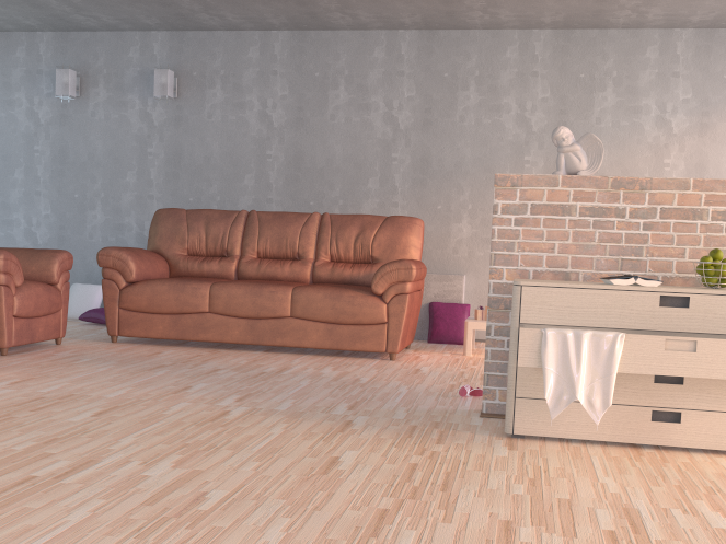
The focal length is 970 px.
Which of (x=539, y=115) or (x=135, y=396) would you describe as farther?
(x=539, y=115)

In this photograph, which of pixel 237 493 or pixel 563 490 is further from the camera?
pixel 563 490

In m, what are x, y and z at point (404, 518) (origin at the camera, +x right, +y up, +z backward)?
(0.11, -0.66, -2.57)

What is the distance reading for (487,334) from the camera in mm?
4230

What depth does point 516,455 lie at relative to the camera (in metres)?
3.45

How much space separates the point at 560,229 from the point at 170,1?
166 inches

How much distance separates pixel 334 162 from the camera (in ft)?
26.4

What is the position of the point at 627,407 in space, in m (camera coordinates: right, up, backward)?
(1.00, -0.51, -3.70)

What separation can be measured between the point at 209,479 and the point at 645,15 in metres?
5.60

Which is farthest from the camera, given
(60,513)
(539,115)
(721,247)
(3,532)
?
(539,115)

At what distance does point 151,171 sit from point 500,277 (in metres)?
4.81

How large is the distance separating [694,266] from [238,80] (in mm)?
4984

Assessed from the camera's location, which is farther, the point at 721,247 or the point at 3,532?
the point at 721,247

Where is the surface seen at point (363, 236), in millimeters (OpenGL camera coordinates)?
(-2, 248, -6969)

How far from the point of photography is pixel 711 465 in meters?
3.45

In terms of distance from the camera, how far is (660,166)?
25.0 feet

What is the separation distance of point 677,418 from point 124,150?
19.3 ft

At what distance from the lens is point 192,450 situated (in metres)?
3.28

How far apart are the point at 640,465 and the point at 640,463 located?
0.12ft

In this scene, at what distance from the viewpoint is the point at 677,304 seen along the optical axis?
3.69 metres

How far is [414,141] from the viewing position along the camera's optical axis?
7.93 metres

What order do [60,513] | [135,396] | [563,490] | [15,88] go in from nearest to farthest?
1. [60,513]
2. [563,490]
3. [135,396]
4. [15,88]

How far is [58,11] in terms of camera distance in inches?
302
